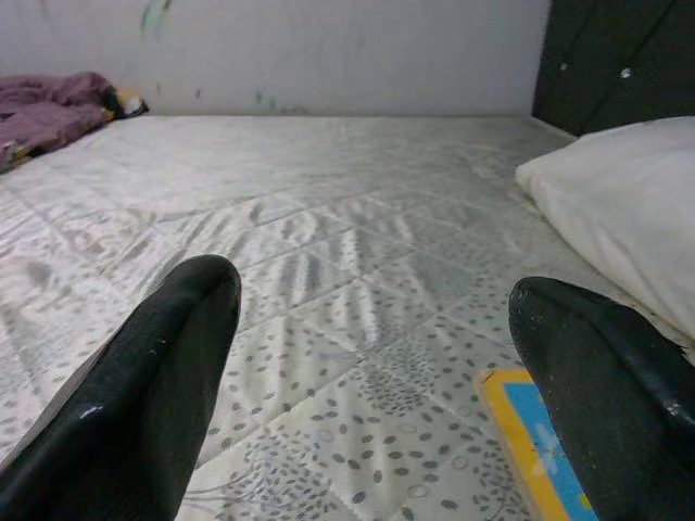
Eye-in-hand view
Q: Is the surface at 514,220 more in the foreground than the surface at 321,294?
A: No
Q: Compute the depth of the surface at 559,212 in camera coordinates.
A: About 59.1 centimetres from the camera.
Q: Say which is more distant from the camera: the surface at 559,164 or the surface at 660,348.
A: The surface at 559,164 is more distant.
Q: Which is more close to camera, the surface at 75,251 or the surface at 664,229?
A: The surface at 664,229 is the nearer one.
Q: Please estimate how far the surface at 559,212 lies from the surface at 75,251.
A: It comes to 62.7 centimetres.
